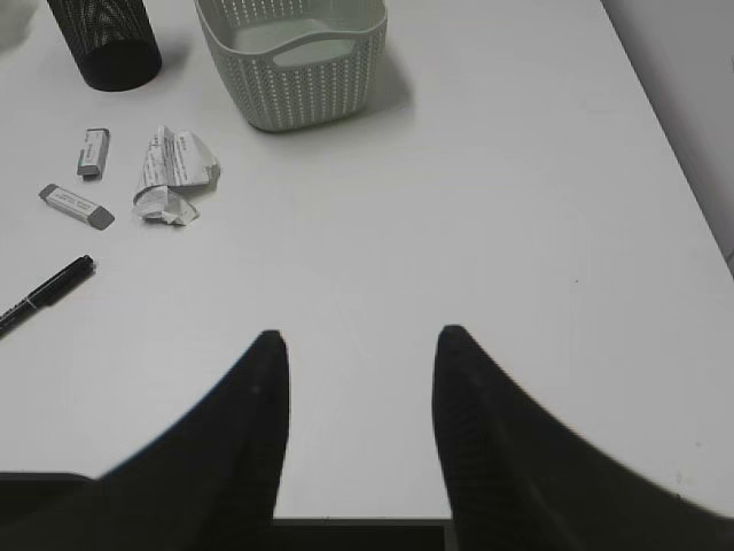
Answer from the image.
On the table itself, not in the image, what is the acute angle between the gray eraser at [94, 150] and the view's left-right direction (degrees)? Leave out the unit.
82
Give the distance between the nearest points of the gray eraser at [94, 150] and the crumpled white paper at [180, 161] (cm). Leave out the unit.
5.5
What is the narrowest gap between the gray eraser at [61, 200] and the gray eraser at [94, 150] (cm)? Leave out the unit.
1.8
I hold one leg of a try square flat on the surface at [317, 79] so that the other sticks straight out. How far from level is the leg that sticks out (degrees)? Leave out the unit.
7
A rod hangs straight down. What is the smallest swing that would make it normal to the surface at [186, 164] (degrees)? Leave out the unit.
27
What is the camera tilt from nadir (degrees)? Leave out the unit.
35
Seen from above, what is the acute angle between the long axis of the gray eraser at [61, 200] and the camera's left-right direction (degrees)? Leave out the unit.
28
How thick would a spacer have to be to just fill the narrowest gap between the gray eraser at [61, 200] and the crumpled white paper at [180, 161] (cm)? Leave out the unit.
2.3
